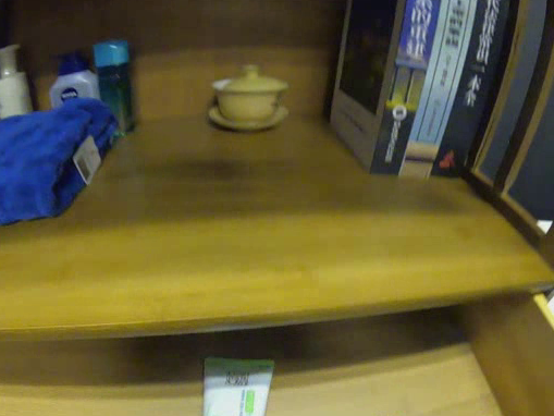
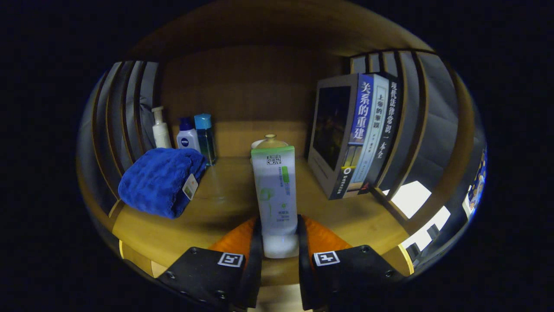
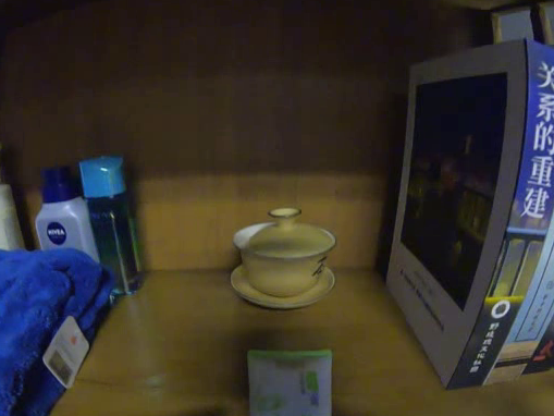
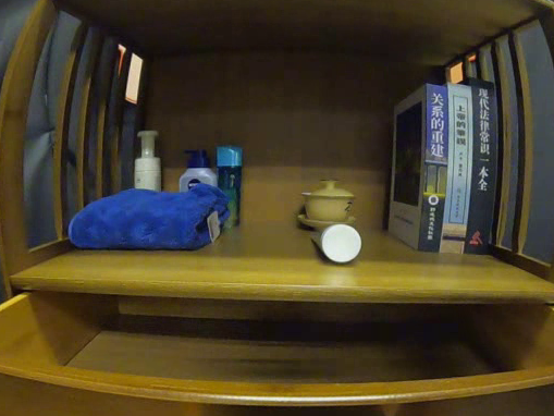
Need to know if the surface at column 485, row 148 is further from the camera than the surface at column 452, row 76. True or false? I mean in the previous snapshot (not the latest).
False.
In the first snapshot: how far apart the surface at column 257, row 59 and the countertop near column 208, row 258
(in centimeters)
I get 36.9 centimeters.
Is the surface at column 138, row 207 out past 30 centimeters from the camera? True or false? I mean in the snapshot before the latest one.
True.
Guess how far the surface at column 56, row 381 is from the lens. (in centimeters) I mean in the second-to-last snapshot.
I'd estimate 22.9 centimeters.
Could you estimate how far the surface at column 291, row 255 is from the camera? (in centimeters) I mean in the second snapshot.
Depth: 9.9 centimeters.
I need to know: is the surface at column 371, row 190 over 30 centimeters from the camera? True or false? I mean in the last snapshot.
True.
